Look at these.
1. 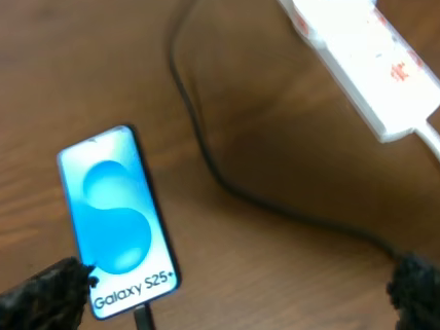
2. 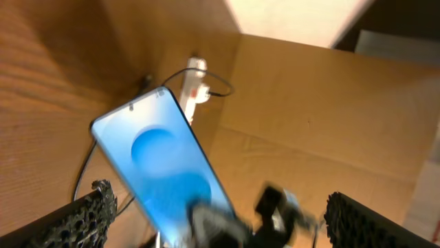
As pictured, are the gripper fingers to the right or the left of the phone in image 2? right
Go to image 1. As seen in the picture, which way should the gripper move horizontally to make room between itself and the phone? right
